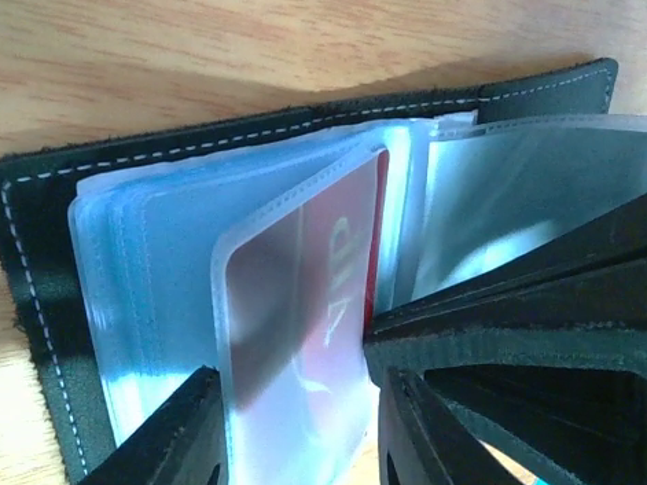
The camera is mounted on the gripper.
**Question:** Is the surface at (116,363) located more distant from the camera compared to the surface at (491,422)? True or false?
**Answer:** false

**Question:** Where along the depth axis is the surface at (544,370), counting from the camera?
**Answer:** 5.2 inches

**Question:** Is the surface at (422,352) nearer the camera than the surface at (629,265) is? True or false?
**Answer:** false

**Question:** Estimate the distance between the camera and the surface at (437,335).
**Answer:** 4.7 inches

